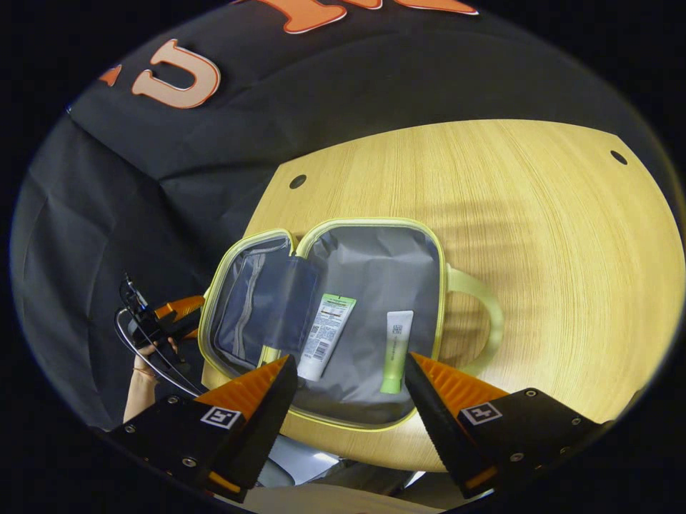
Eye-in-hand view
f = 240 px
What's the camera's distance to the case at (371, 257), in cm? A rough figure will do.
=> It's about 36 cm away.
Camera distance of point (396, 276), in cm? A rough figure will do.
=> Roughly 33 cm from the viewpoint.
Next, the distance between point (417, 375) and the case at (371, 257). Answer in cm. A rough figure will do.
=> The distance is about 26 cm.
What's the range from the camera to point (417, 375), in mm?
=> 114 mm from the camera.
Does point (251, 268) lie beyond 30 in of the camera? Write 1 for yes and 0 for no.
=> 0
